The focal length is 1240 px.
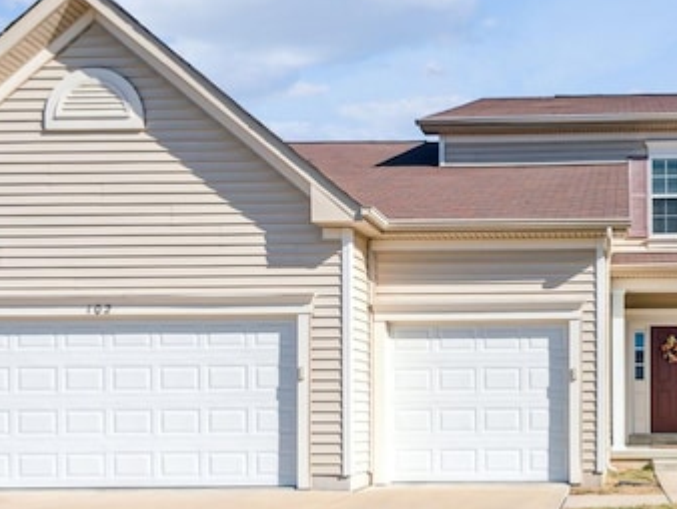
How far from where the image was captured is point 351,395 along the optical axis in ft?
48.0

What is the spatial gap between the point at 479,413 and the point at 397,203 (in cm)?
308

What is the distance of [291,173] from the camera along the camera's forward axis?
14.7 m

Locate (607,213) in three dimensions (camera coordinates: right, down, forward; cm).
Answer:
(338, -52, 1547)

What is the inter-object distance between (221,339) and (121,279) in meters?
1.42

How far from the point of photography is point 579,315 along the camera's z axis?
1528 cm

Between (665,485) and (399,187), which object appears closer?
(665,485)

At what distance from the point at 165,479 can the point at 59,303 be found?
2.49 meters

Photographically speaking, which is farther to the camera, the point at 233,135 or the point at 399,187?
the point at 399,187

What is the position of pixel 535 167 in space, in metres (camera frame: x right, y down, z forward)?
(3.16, -1.40, 19.88)

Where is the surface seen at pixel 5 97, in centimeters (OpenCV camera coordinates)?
(-405, -190, 1561)

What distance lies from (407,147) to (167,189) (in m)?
9.05

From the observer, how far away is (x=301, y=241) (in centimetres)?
1488

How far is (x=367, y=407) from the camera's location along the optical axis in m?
15.2

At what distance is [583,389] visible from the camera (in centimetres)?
1524

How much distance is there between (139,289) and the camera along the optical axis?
15.1 metres

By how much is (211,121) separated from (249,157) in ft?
2.12

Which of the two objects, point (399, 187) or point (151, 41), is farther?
point (399, 187)

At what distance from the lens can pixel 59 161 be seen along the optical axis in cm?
1548

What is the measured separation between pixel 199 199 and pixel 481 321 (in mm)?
3789

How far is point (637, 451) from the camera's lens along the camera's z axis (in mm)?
18010
